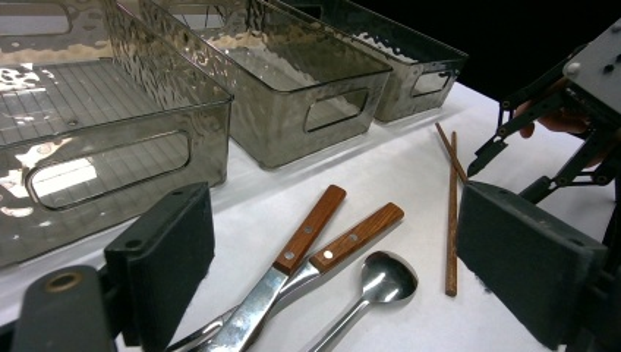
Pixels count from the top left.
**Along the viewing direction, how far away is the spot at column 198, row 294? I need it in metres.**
Around 0.184 m

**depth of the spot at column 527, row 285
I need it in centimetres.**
Around 7.0 cm

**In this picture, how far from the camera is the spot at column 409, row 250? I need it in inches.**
Around 9.6 in

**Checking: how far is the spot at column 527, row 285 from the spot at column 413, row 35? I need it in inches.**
Around 18.9 in

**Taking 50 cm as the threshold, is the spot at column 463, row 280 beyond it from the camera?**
No

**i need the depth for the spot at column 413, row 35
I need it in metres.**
Around 0.474 m

